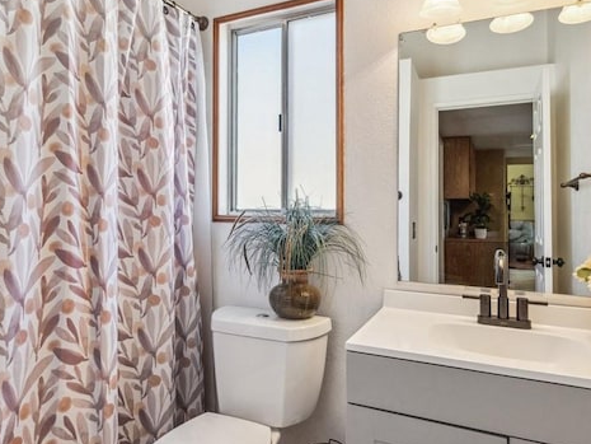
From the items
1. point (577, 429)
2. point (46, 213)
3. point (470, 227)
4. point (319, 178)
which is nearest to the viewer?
point (577, 429)

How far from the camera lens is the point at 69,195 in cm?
125

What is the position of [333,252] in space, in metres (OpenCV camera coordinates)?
(0.15, 0.12, 1.68)

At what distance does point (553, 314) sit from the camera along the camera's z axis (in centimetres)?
136

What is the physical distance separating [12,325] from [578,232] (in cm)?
170

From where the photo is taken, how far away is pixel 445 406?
1044 mm

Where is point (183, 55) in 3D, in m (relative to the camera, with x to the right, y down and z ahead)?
(-0.47, -0.70, 1.79)

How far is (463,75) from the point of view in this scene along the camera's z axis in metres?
1.52

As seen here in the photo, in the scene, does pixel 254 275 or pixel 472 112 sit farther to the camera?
pixel 254 275

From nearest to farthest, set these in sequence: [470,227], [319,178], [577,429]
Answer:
[577,429] → [470,227] → [319,178]

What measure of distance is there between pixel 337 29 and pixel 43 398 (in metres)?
1.62

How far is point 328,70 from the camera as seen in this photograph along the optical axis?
1772 mm

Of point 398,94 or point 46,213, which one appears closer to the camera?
point 46,213

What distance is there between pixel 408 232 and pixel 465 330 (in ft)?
1.29

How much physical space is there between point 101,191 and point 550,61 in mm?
1530

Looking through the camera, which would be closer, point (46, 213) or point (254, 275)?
point (46, 213)

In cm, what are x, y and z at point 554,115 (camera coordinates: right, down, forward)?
(84, -35, 140)

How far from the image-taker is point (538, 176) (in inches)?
55.6

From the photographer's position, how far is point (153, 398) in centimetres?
158

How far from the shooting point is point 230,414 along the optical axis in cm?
159

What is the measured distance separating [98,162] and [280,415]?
3.49 ft

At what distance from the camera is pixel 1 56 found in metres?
1.11

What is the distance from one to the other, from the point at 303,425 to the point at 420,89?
1387 millimetres
